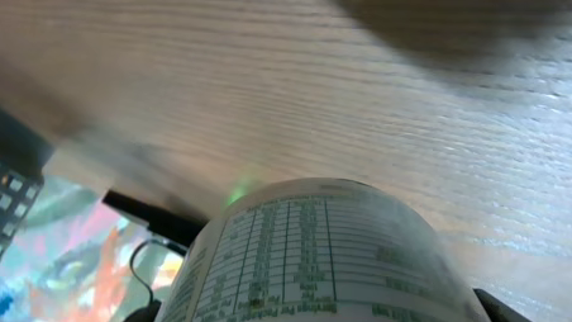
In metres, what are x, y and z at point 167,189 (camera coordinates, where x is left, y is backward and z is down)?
(0.107, -0.380, 0.026)

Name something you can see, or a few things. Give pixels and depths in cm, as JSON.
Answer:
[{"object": "label", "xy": [324, 268], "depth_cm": 6.9}]

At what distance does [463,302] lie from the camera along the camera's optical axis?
0.071 meters

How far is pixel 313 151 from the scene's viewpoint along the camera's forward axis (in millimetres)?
172

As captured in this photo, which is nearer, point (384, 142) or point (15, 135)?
point (384, 142)

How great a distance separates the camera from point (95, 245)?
1.032 meters

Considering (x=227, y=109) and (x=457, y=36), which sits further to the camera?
(x=227, y=109)

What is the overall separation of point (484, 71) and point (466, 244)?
0.113 metres

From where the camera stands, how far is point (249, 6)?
0.369 feet

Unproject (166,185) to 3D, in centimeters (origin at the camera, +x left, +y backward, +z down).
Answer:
(10.6, -37.1, 2.2)

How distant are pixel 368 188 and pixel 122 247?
3.697ft

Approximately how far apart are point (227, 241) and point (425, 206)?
4.31 inches

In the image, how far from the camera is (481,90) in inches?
3.89

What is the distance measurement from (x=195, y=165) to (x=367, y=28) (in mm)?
192

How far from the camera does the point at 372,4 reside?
9.3cm

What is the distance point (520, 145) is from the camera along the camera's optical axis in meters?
0.109

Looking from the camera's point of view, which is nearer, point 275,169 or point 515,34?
point 515,34

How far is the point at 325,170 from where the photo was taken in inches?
7.18
